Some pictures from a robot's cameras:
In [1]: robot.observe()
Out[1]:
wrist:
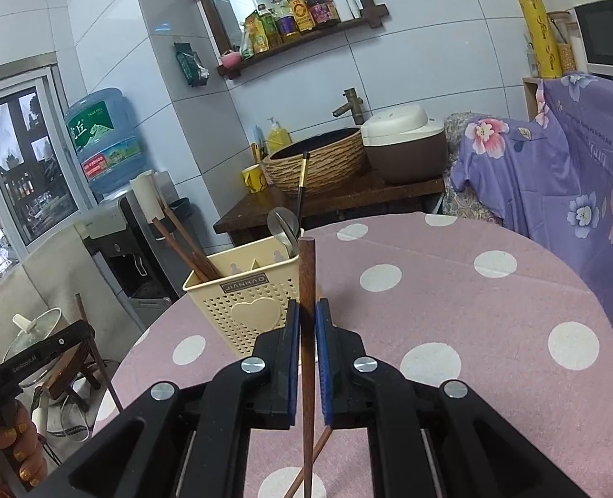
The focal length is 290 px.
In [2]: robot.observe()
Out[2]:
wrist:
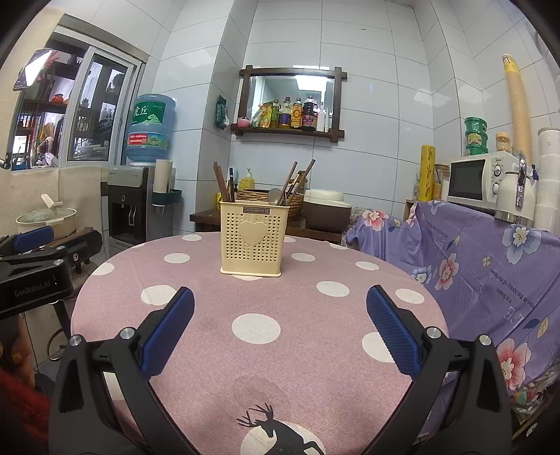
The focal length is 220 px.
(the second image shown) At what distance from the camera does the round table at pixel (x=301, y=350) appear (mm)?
242 millimeters.
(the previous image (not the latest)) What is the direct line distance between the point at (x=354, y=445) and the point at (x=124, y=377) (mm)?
431 millimeters.
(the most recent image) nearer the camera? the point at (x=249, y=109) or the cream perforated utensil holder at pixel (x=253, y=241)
The cream perforated utensil holder at pixel (x=253, y=241).
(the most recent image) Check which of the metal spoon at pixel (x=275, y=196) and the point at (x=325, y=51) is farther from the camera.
The point at (x=325, y=51).
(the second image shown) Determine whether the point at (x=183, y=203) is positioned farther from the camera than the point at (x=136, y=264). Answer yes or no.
Yes.
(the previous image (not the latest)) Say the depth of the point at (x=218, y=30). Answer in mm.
1021 millimeters.
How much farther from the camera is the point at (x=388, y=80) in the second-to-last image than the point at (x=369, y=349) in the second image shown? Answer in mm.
762 millimeters.
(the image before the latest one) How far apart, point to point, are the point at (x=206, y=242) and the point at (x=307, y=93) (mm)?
770 millimeters.
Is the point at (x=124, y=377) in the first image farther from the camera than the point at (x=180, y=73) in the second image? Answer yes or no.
No.
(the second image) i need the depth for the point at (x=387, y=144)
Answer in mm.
1273 millimeters.
